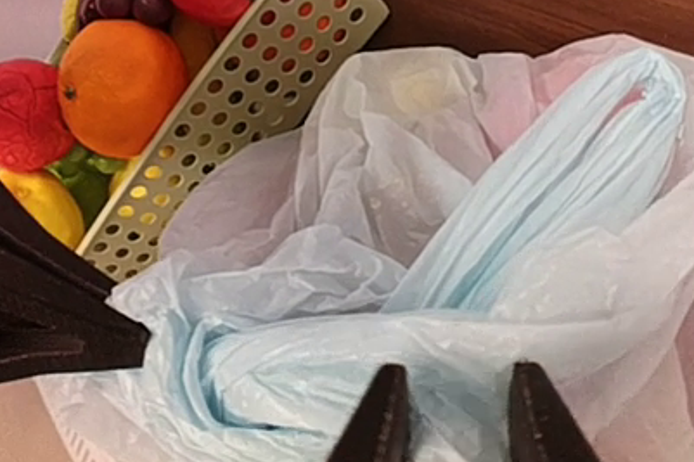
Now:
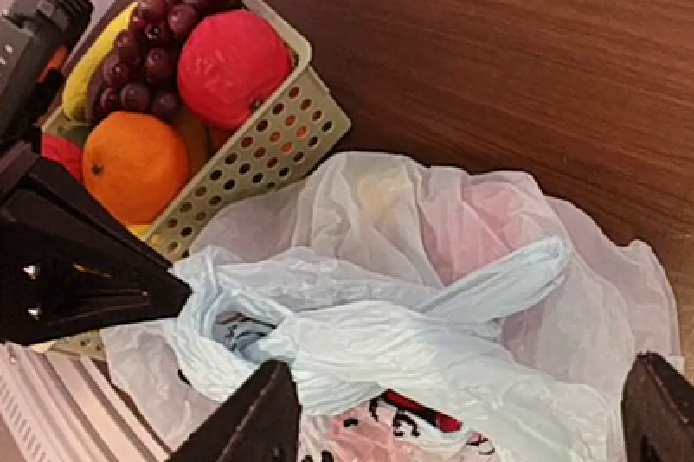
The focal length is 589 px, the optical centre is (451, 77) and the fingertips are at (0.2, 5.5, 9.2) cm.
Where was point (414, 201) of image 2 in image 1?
[467, 106]
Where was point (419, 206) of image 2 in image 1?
[475, 114]
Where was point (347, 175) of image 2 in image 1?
[365, 80]
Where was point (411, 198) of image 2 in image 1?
[462, 101]
